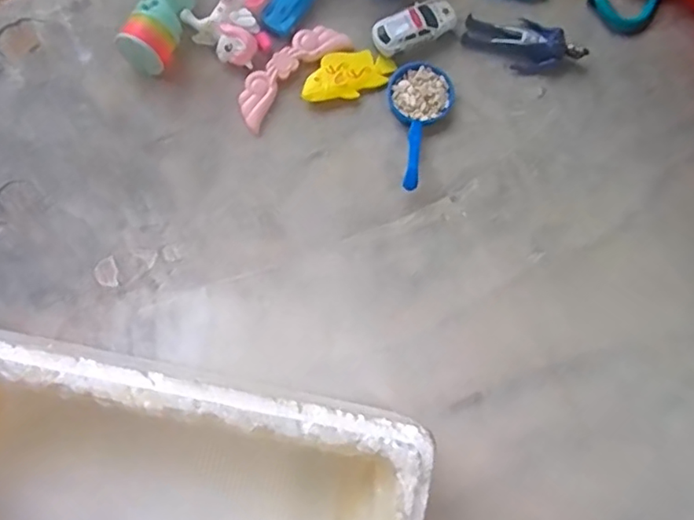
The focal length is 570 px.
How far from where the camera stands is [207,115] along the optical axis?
59.8 cm

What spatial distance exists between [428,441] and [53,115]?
1.628 ft

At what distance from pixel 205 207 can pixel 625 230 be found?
0.42 metres

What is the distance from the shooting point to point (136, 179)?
58.5cm

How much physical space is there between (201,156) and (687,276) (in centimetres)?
49.4

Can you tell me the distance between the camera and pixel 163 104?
1.967 feet

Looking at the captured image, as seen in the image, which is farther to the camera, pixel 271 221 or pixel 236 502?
pixel 271 221

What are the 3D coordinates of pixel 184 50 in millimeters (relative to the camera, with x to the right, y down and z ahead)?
(-175, -225, 604)

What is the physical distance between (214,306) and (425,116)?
287 mm

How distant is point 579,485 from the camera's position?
1.779 ft

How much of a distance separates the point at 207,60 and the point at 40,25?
19.0 cm

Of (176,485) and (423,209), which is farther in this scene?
(423,209)

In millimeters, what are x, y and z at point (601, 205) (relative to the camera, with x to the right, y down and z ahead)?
(254, -55, 595)

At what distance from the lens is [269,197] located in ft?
1.92

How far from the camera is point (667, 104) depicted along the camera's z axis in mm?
609

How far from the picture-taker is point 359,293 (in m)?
0.57

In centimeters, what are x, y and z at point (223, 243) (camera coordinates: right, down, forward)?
(-12.5, -1.6, 57.4)

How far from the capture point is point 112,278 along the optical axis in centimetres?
56.3

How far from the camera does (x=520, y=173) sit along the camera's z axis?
0.60m

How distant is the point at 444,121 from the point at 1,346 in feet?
1.50
